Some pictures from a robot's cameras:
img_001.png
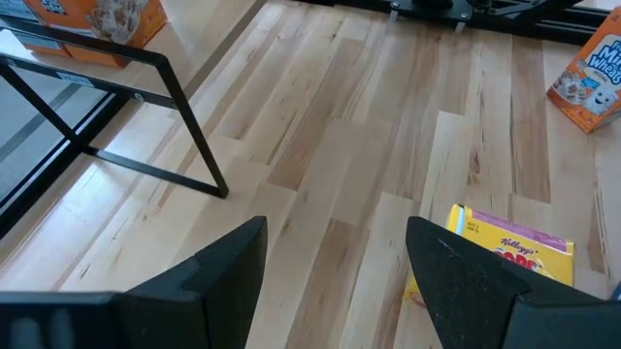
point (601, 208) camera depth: 13.1 inches
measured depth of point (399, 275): 11.9 inches
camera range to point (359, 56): 18.8 inches
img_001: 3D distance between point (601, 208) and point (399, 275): 9.3 inches
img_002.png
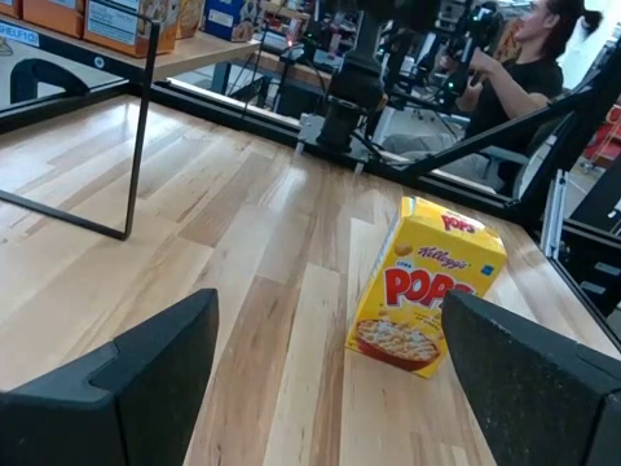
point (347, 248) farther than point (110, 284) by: 6.7 inches
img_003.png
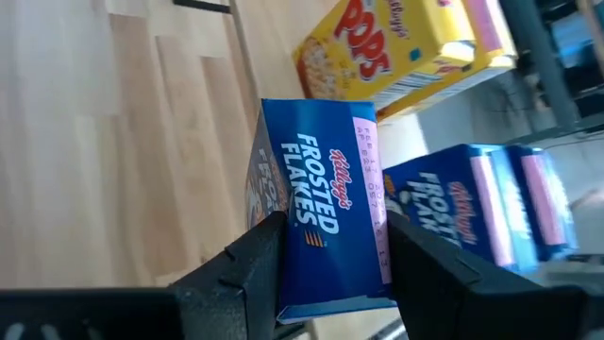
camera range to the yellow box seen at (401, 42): 7.2 inches
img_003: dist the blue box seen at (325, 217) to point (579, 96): 128.1 inches
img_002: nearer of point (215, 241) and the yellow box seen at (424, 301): the yellow box seen at (424, 301)
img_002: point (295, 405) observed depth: 10.7 inches
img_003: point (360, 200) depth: 3.8 inches
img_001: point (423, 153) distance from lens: 14.9 inches
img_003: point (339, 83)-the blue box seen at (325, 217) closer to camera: the blue box seen at (325, 217)
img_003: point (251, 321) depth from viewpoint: 2.6 inches
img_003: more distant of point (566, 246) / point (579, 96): point (579, 96)
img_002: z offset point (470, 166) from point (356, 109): 5.1 inches
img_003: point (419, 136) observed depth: 13.5 inches
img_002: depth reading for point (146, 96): 12.1 inches
